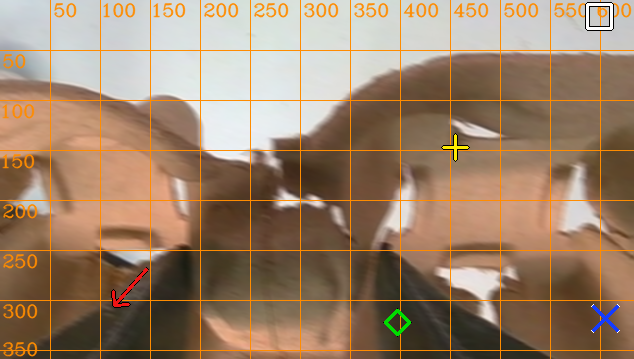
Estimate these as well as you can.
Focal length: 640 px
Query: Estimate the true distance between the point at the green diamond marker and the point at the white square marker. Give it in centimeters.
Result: 31.9 centimeters.
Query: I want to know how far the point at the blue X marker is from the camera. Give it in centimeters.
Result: 14.6 centimeters.
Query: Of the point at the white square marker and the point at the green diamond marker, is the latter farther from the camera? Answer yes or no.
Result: No.
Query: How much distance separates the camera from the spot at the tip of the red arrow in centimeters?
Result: 10.7 centimeters.
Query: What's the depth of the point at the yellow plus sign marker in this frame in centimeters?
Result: 14.1 centimeters.
